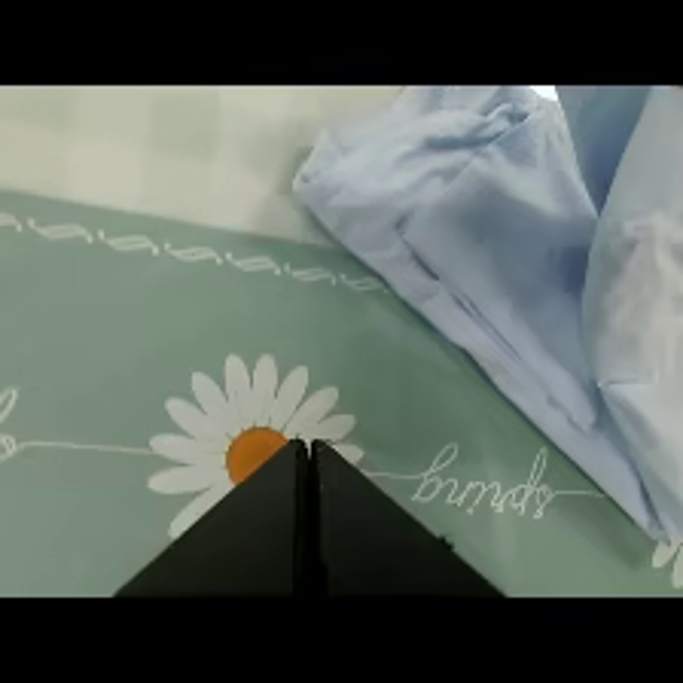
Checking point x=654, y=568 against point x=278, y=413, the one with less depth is point x=278, y=413.
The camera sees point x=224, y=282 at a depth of 40 cm.
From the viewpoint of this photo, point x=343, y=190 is 44 cm away.
